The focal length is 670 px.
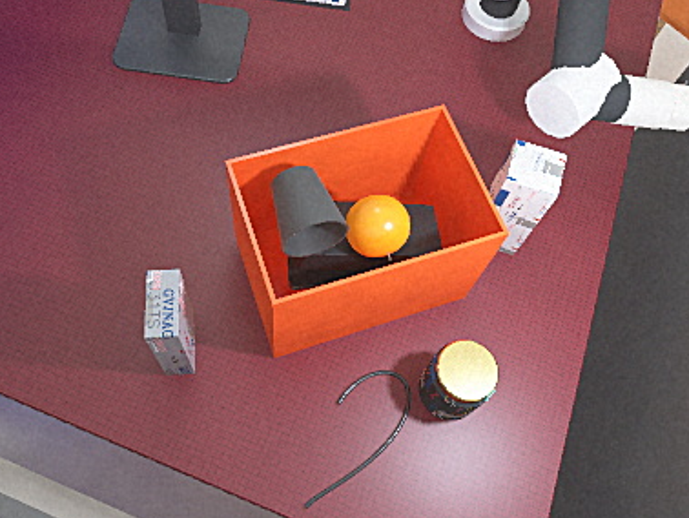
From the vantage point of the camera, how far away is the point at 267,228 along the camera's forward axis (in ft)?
3.372

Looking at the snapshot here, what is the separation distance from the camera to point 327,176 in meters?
0.944

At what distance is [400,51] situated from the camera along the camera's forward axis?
3.958ft

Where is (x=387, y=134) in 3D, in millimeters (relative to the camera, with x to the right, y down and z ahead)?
(57, -168, 898)

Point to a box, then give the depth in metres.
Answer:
(170, 321), 0.785 metres

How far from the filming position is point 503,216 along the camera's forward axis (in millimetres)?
967

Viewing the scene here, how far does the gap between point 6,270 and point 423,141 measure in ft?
2.096

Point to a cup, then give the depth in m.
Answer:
(303, 210), 0.808 m

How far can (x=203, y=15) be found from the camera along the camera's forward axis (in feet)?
3.904

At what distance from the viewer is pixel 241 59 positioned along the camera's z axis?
3.823 ft

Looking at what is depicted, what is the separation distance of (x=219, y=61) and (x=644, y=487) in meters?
0.940

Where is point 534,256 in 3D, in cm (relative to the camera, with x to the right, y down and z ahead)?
(29.7, -0.5, 106.1)

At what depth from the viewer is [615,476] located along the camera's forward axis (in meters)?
1.073

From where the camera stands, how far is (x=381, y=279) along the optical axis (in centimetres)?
81.1
